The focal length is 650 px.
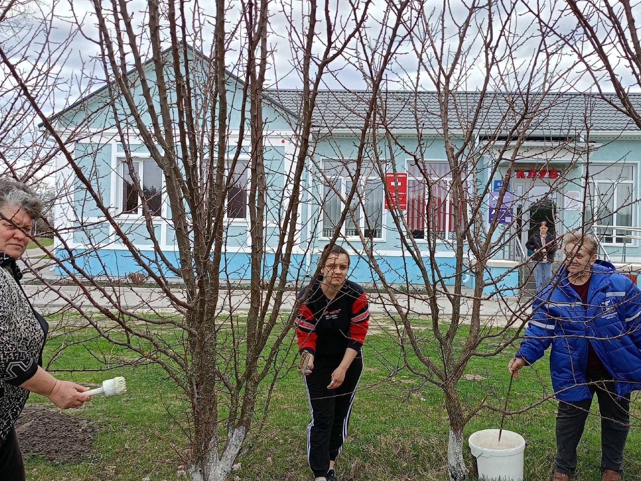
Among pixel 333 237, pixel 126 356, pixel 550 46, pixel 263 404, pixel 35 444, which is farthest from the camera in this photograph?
pixel 126 356

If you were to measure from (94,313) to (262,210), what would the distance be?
8998 mm

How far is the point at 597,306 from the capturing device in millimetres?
3719

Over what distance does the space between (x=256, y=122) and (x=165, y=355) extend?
1.00 metres

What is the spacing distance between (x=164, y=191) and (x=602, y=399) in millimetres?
3253

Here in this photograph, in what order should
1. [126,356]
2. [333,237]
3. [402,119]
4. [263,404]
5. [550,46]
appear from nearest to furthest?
[333,237] → [550,46] → [263,404] → [126,356] → [402,119]

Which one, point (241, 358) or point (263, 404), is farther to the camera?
point (263, 404)

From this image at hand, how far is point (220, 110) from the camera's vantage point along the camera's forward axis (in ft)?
8.13

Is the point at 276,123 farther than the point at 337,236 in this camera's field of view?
Yes

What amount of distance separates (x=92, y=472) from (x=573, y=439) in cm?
323

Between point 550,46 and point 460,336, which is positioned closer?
point 550,46

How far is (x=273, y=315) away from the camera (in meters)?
2.63

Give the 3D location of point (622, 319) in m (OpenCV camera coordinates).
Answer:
(1.93, 0.51, 4.15)

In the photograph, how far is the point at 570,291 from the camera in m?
4.13

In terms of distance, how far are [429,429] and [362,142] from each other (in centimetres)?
357

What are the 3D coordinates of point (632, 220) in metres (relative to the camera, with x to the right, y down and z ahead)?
(7.17, -0.47, 14.96)

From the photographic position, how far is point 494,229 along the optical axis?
368cm

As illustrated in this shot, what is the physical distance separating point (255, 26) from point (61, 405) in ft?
5.56

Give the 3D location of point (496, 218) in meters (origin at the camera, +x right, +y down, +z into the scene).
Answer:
(1.02, -0.13, 3.75)

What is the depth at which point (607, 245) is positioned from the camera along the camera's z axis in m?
12.9

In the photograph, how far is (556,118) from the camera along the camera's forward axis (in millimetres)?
14716

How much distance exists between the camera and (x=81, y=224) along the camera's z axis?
305 centimetres

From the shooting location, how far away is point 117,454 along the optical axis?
4.71m
